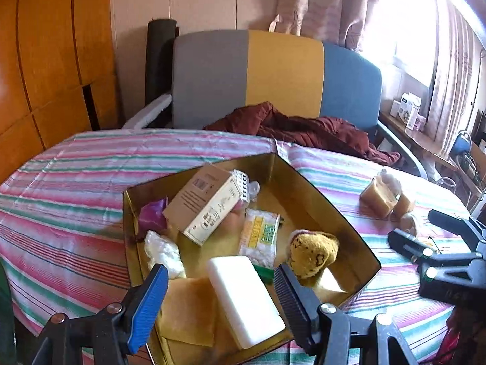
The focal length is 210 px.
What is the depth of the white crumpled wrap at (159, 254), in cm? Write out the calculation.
Actual size ~ 5.5 cm
Edges: (144, 246), (183, 266)
Size in pixels = sqrt((183 - 144)**2 + (266 - 246)**2) = 44 px
Depth = focal length * actual size / size in pixels = 210 * 5.5 / 44 = 26.2 cm
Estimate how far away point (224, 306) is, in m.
0.181
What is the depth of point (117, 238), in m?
0.299
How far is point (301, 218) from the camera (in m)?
0.323
